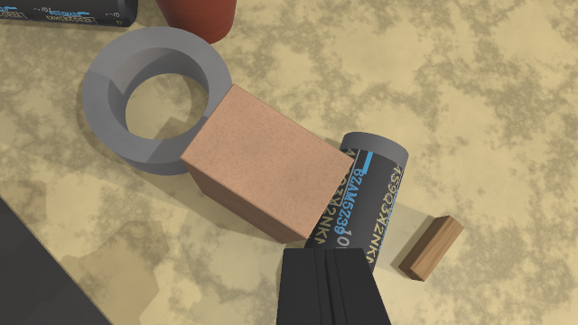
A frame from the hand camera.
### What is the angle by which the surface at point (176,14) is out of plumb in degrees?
5°.

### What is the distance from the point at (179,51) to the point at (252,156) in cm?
14.9 centimeters.

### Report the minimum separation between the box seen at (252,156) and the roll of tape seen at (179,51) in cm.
0.9 centimeters.

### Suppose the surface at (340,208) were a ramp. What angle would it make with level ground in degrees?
34°.

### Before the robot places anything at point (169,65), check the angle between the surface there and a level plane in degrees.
90°.

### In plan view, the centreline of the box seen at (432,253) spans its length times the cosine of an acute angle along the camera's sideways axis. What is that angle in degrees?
48°.

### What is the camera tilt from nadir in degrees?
14°.

